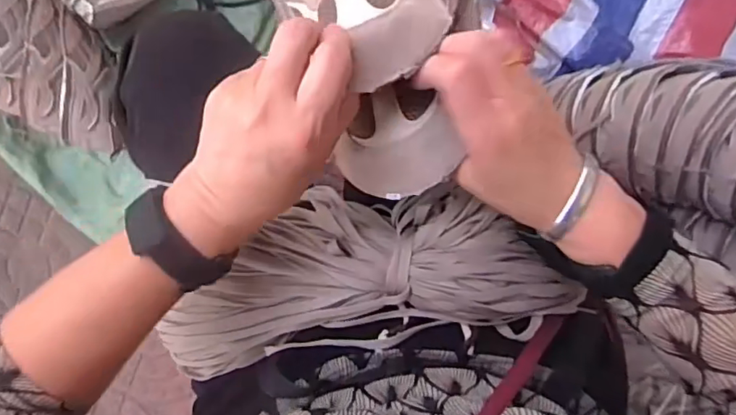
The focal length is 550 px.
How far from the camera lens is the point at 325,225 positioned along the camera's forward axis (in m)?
0.41

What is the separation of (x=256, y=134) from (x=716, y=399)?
335mm

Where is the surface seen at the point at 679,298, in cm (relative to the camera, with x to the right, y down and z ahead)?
(19.1, 5.6, 34.3)

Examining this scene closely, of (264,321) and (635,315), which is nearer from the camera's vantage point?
(635,315)

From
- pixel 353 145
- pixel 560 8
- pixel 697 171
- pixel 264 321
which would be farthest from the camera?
pixel 560 8

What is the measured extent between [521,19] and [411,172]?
1.948 feet

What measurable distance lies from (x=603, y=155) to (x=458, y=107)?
459mm

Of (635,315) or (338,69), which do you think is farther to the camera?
(635,315)

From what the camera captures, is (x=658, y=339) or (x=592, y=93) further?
(x=592, y=93)

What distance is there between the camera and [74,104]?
790 mm

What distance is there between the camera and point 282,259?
40.9 cm

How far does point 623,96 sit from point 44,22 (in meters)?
0.80

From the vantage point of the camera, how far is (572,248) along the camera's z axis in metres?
0.35

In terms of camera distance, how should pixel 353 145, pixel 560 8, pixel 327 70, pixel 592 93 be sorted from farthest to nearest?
pixel 560 8 → pixel 592 93 → pixel 353 145 → pixel 327 70

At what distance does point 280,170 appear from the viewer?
0.29 metres

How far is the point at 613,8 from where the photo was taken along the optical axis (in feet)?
2.79

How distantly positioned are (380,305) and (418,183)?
3.96 inches

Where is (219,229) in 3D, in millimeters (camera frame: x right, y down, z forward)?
(-85, 13, 314)

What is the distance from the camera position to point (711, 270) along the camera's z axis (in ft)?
1.15

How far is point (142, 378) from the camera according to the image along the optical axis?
957 millimetres

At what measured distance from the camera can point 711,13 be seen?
83.4 cm

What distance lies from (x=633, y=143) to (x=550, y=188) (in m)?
0.40

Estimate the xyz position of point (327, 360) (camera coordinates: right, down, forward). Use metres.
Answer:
(-0.030, 0.113, 0.403)
